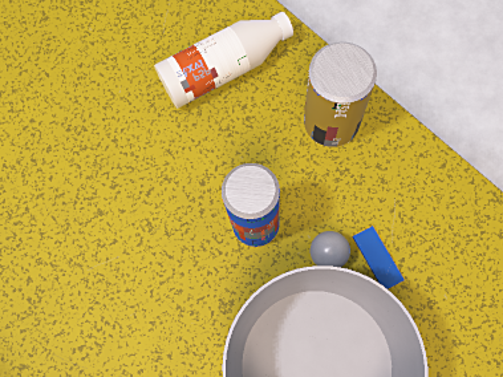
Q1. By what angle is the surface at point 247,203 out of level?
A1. 0 degrees

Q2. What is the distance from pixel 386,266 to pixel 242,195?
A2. 8.0 inches

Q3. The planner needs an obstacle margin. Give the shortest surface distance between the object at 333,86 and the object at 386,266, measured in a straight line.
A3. 4.0 inches

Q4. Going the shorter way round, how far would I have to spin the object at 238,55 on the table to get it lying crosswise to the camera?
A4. 29 degrees

